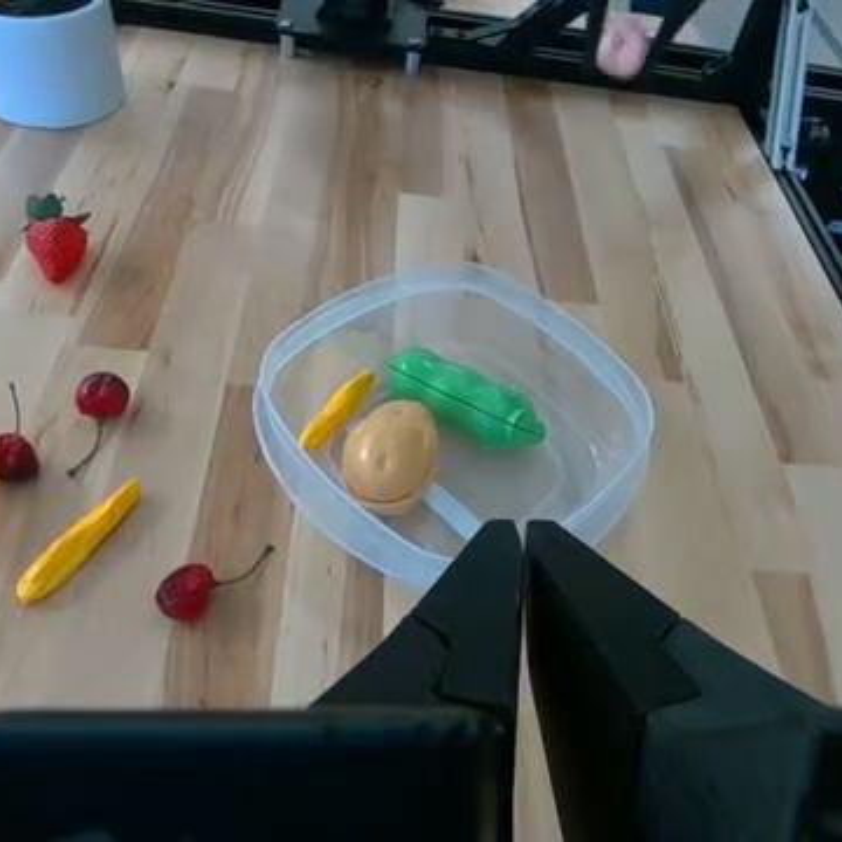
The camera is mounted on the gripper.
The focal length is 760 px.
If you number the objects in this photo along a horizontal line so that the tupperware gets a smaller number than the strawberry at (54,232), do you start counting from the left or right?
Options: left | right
right
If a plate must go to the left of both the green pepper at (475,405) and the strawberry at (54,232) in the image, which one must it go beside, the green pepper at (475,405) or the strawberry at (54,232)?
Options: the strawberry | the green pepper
the strawberry
